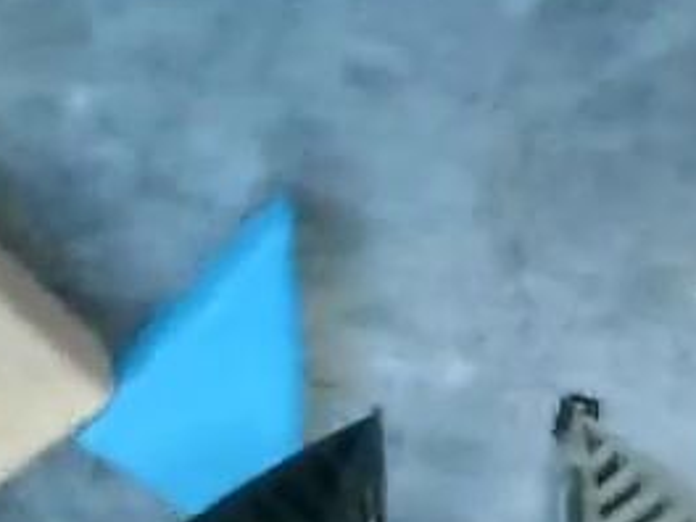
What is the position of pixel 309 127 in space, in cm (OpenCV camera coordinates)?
(-0.4, -1.4, 12.7)

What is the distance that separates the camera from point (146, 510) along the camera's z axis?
0.498ft

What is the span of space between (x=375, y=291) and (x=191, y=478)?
0.030m

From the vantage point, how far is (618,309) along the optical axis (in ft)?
0.479

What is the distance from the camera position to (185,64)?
12.2 centimetres

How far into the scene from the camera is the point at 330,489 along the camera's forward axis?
0.378 feet

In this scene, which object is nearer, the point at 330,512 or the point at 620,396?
the point at 330,512

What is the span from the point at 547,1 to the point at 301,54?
2.6 centimetres

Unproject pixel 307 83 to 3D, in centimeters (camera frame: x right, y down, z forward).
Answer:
(-0.4, -1.9, 12.5)

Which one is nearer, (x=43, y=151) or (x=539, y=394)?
(x=43, y=151)

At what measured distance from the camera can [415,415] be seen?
150 mm

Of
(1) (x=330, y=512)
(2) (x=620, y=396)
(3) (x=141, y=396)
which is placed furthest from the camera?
(2) (x=620, y=396)

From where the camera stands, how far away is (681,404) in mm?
156

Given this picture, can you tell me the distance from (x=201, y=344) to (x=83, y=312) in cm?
1.5

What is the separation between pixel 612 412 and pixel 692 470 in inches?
0.69

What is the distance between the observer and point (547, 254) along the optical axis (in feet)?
0.460

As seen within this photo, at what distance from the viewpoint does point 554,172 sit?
0.134 metres

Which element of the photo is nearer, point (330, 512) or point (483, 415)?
point (330, 512)

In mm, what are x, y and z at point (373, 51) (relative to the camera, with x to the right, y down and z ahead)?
(3, -22, 124)

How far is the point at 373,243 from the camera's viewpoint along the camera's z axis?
136mm

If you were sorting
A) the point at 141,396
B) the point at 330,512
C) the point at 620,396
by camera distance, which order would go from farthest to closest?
the point at 620,396
the point at 141,396
the point at 330,512
